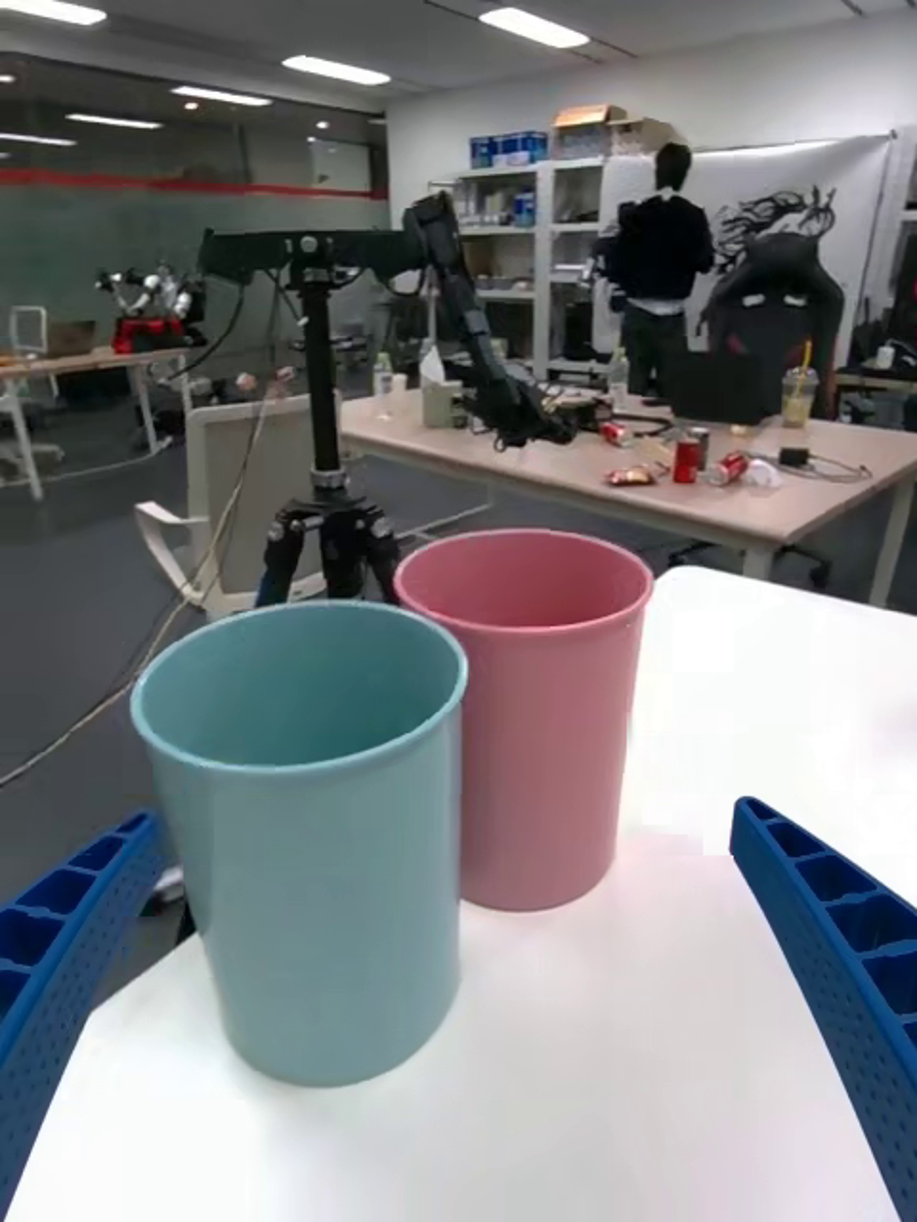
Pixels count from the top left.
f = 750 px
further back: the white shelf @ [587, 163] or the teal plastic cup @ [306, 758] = The white shelf.
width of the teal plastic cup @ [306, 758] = 0.140 m.
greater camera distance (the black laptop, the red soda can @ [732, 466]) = The black laptop.
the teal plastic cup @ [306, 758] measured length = 0.265 m.
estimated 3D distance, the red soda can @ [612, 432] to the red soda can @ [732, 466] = 0.457 m.
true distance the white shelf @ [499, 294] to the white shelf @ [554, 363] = 0.879 m.
